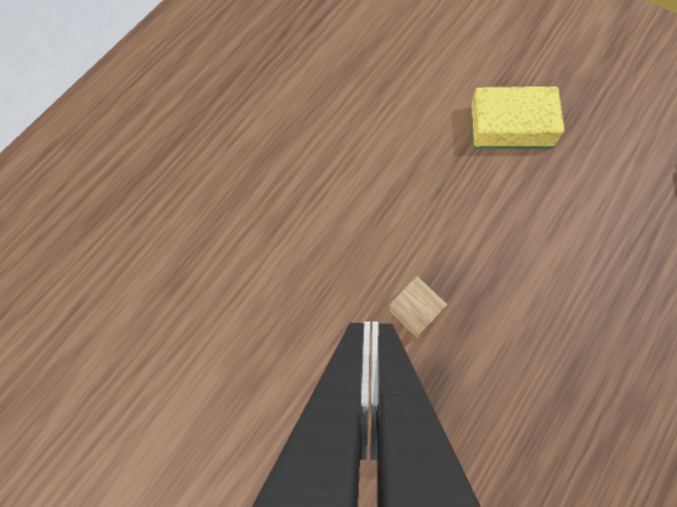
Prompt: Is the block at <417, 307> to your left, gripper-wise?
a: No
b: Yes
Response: a

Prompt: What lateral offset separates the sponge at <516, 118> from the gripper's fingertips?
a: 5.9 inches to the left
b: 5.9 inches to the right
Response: b

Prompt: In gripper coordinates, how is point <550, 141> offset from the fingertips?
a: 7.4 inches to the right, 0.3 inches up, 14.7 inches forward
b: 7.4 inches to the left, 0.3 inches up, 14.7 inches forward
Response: a

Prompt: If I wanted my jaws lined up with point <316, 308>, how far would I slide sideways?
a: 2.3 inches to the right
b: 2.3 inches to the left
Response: b

